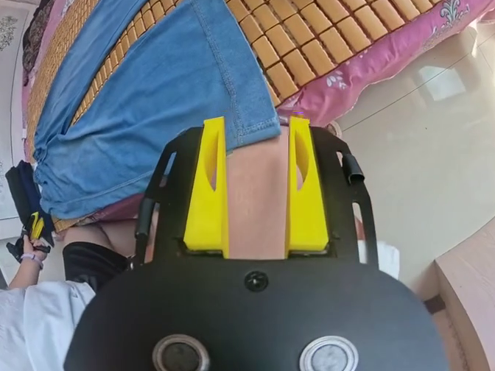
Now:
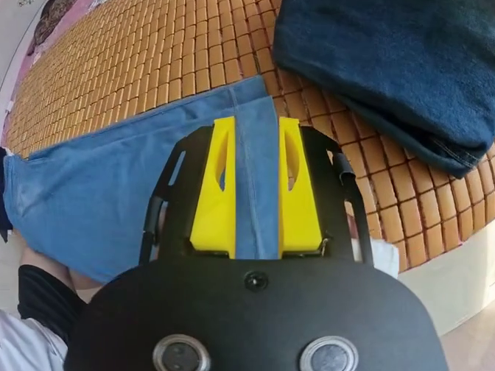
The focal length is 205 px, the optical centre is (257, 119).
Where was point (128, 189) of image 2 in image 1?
[120, 99]
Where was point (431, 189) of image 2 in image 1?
out of view
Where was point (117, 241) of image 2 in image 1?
[120, 147]
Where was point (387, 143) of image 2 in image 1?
out of view
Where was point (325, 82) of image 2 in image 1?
out of view
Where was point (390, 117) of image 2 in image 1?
out of view
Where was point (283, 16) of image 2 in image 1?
out of view
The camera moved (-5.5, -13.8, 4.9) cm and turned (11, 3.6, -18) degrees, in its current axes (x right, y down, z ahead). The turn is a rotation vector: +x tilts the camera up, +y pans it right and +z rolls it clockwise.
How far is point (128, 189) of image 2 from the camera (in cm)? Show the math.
Same point in image 1: (120, 99)
Lens distortion: too large to triangulate
Depth ≈ 22.6 cm
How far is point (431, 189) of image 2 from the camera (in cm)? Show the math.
Same point in image 1: out of view, so can't triangulate
Depth ≈ 14.8 cm
